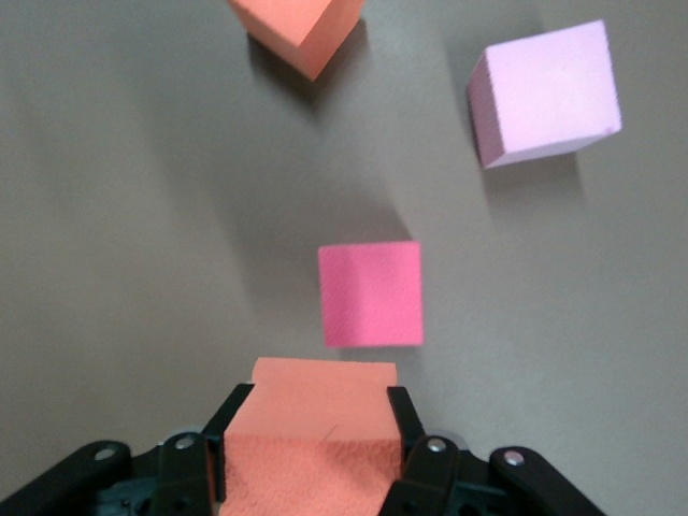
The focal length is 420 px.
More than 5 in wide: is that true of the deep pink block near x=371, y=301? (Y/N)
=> N
